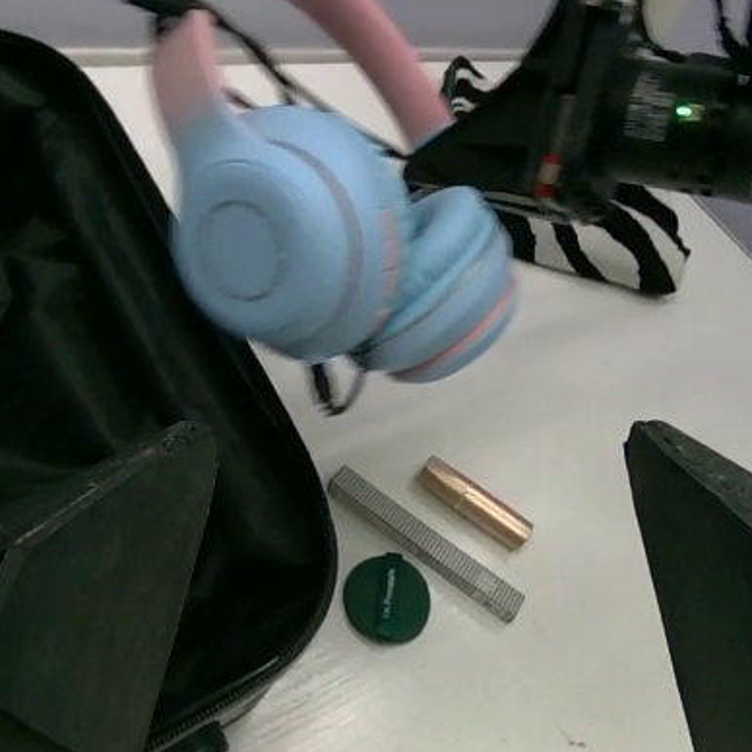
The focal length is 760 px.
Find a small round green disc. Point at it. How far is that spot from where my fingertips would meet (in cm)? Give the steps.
Where the fingertips would meet: pixel (419, 429), depth ≈ 14.9 cm
Small round green disc: pixel (386, 588), depth ≈ 43.3 cm
Forward = object depth − fingertip depth = 43.3 − 14.9 = 28.4 cm
Right of the fingertips ≈ -3.0 cm
Down from the fingertips ≈ 12.2 cm
Straight-line distance = √(forward² + right² + down²) = √(28.4² + (-3.0)² + 12.2²) = 31.1 cm
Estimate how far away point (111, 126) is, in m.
0.432
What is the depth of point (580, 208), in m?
0.361
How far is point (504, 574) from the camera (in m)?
0.476
